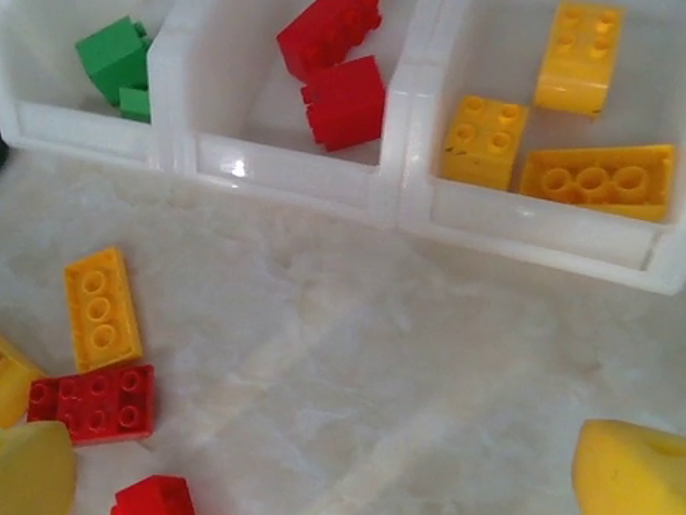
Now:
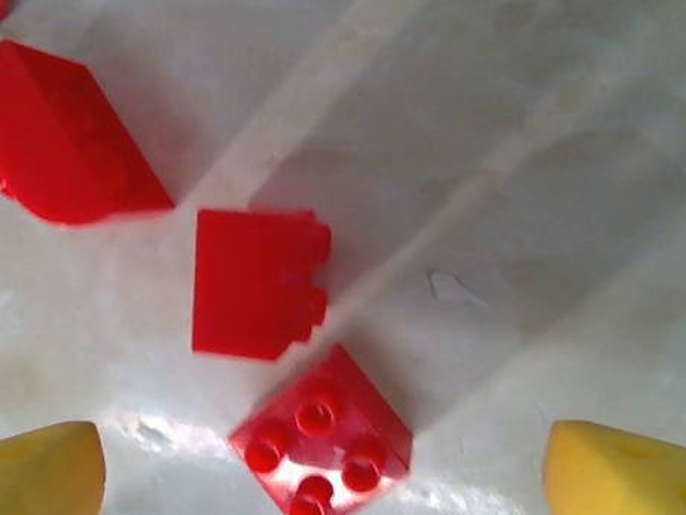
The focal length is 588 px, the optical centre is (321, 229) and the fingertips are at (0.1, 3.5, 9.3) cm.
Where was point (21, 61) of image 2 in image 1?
[158, 486]
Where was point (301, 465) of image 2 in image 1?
out of view
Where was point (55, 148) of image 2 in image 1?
out of view
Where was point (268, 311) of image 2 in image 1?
out of view
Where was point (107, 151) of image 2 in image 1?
out of view
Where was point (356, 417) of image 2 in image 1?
out of view
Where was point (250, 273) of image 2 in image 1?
out of view
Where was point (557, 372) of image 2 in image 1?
out of view
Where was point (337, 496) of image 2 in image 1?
out of view
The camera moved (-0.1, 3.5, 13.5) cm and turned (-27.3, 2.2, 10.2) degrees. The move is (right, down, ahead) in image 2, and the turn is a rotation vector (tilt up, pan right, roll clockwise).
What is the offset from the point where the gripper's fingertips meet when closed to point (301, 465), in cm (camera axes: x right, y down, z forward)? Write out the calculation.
Same point in image 1: out of view, so can't triangulate
Depth by eye ≈ 13.3 cm
Right of the camera = (x - centre x) * depth / focal length = (301 - 321) * 13.3 / 588 = -0.5 cm
Down from the camera = (y - centre y) * depth / focal length = (465 - 229) * 13.3 / 588 = 5.3 cm
From the fingertips = (right, down, depth) - fingertips = (-0.5, 5.3, 13.3) - (0.1, 3.5, 9.3) = (-0.6, 1.8, 4.0) cm
Would the fingertips close on that exact spot? no
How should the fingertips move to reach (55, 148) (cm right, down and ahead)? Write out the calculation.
Same point in image 1: out of view, so can't triangulate
Depth by eye ≈ 12.9 cm
Right of the camera = (x - centre x) * depth / focal length = (55 - 321) * 12.9 / 588 = -5.8 cm
Down from the camera = (y - centre y) * depth / focal length = (148 - 229) * 12.9 / 588 = -1.8 cm
From the fingertips = (right, down, depth) - fingertips = (-5.8, -1.8, 12.9) - (0.1, 3.5, 9.3) = (-5.9, -5.3, 3.6) cm
Would the fingertips close on that exact spot? no
